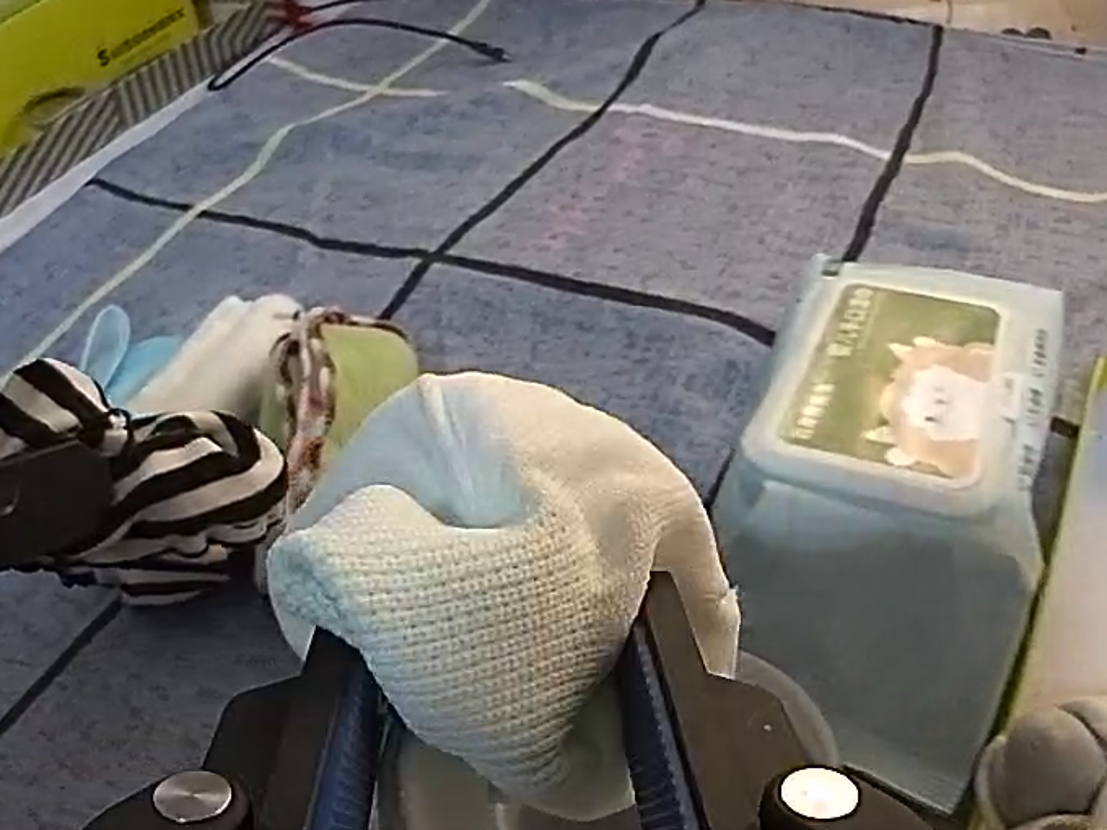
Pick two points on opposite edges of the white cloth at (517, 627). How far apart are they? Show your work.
Real span ≈ 6.1 cm
Endpoints: (393, 396), (614, 808)
Span in the image = sqrt((614 - 393)^2 + (808 - 396)^2) = 468 px
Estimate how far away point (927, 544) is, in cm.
20.6
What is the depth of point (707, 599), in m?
0.118
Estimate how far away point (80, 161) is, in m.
0.627
